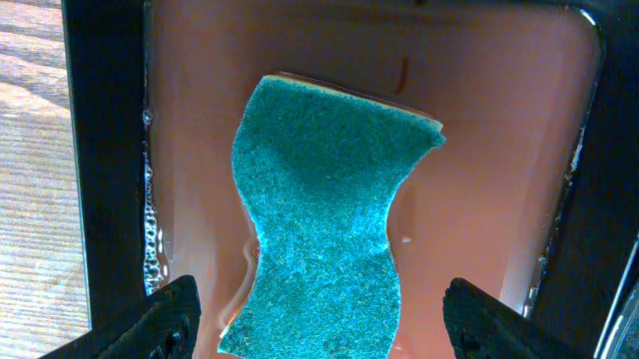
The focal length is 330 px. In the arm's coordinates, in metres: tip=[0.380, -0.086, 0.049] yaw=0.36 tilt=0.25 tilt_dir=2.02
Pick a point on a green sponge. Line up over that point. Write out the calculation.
Green sponge: at (329, 146)
Going straight down, the gripper lands at: (321, 251)
Offset right in the image ≈ 0.003 m
Offset up in the image ≈ 0.041 m
Image right, in the arm's axes = (cos(yaw), sin(yaw)) = (cos(0.36), sin(0.36)) = (0.936, 0.352)
Image up, in the arm's axes = (-sin(yaw), cos(yaw)) = (-0.352, 0.936)
Move = offset right * image right + offset up * image up = 0.003 * (0.936, 0.352) + 0.041 * (-0.352, 0.936) = (-0.012, 0.039) m
Target = tip + move = (0.380, -0.086) + (-0.012, 0.039) = (0.368, -0.047) m
Distance to move = sqrt((-0.012)^2 + 0.039^2) = 0.041 m
Lined up already (within 0.02 m)? 0.041 >= 0.02, so no
